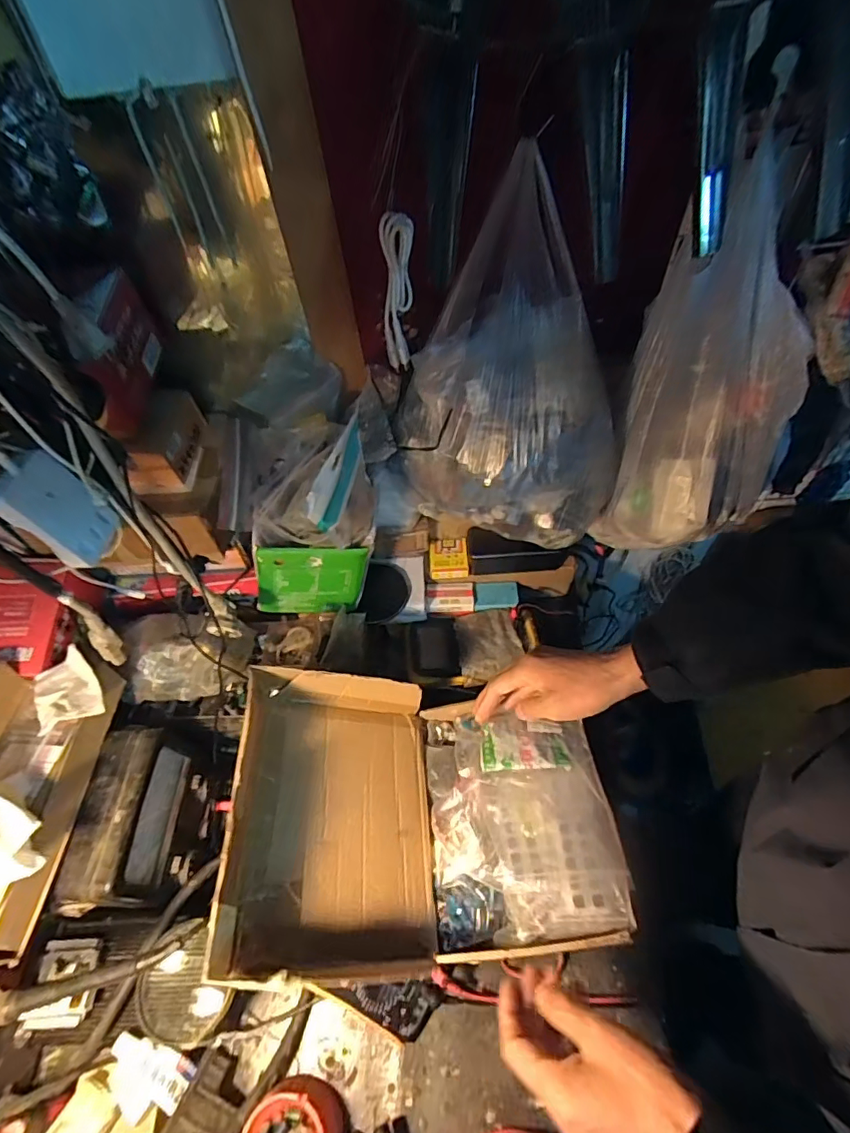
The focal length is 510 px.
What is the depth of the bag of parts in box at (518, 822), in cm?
55.2
